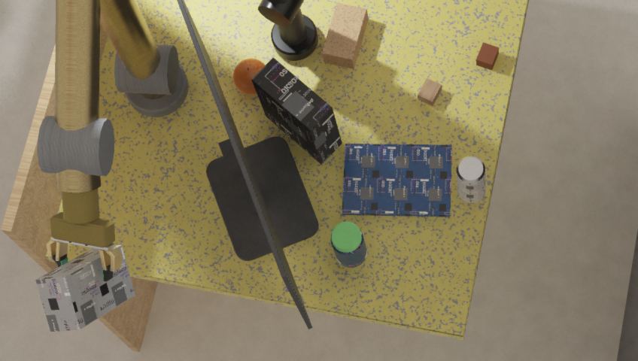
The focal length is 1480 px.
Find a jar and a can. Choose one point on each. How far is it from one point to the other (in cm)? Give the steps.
Jar: at (348, 244), depth ≈ 270.3 cm
Can: at (471, 179), depth ≈ 269.9 cm
Offset across the image ≈ 25.4 cm
Depth offset = 270.3 - 269.9 = 0.4 cm
Distance = sqrt(offset across the image^2 + depth offset^2) = sqrt(25.4^2 + 0.4^2) = 25.4 cm
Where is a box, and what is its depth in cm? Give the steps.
Position in the image: (83, 291)
Edge pixels: (71, 261), (101, 315)
Apparent size = sqrt((101 - 71)^2 + (315 - 261)^2) = 62 px
Real size ≈ 10.7 cm
Distance from the camera = focal length * real size / apparent size = 1480 * 10.7 / 62 = 255.4 cm
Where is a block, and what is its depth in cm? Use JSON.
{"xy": [429, 92], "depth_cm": 288.1}
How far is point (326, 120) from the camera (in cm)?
273.1
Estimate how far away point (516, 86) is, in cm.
378.6
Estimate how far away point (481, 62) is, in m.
2.892
